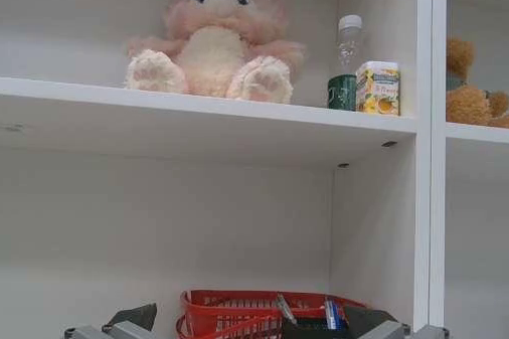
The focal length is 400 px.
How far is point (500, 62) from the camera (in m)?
0.747
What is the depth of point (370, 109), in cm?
48.0
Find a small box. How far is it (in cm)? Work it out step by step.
Position in the image: (378, 77)
Edge pixels: (357, 87), (398, 88)
Size in pixels = √((398 − 357)² + (88 − 87)²) = 41 px
True size ≈ 4.9 cm
Depth = focal length × true size ÷ size in pixels = 400 × 4.9 ÷ 41 = 47.8 cm
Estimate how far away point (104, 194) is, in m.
0.624
